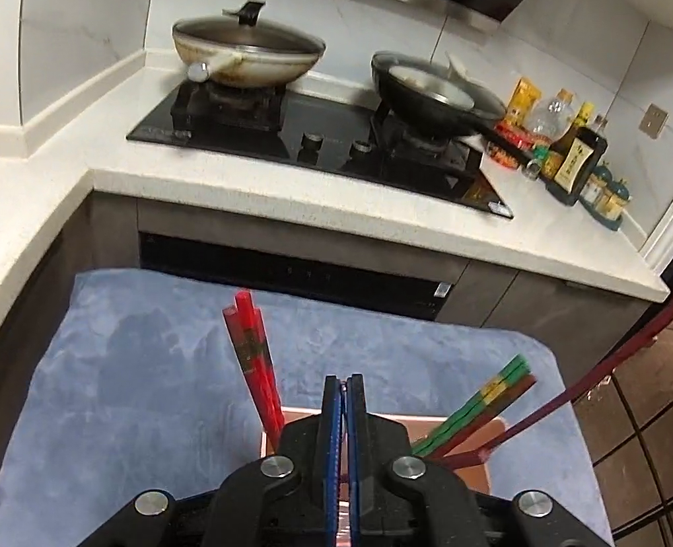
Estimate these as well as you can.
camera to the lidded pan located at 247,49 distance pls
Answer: approximately 0.625 meters
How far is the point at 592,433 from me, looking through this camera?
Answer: approximately 1.461 meters
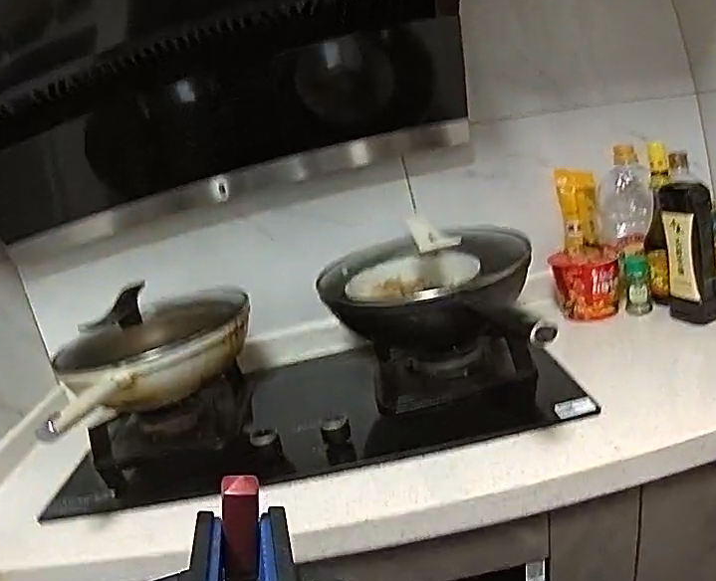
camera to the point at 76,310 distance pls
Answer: approximately 1.158 meters
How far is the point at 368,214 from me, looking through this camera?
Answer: approximately 1.145 meters
